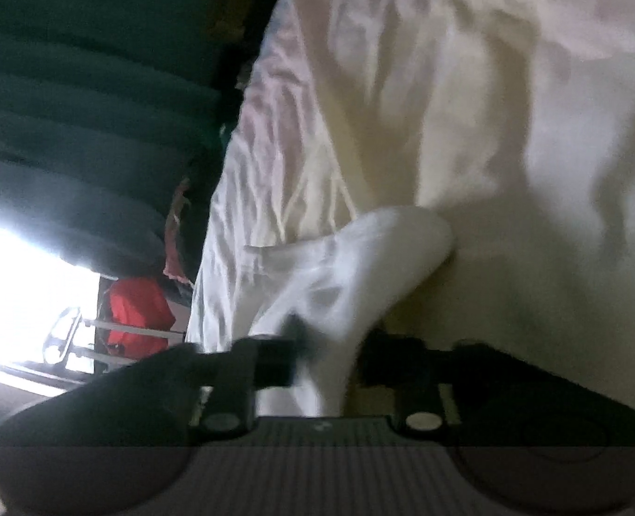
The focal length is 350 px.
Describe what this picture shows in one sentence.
A black gripper is positioned at a white piece of cloth lying on rumpled, pale fabric, with dark green fabric and a bright opening off to the left.
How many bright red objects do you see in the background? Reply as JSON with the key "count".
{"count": 1}
How far does the camera sit from the point at (241, 444), in millimetres?
roughly 53 mm
Which one is closer to the lens, the point at (103, 316) or the point at (138, 171), in this image?
the point at (103, 316)
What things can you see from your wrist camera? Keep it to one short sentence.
A white sock-like cloth, rumpled pale bedding, a dark green curtain-like fabric, a red object, a bright opening and black gripper jaws.
Order the point at (115, 215) and the point at (215, 311) by distance to the camera: which is closest?
the point at (215, 311)
Is the point at (98, 161) at a shallower depth than the rumpled bed sheet located at (527, 91)?
no
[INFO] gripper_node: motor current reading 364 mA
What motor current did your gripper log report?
364 mA
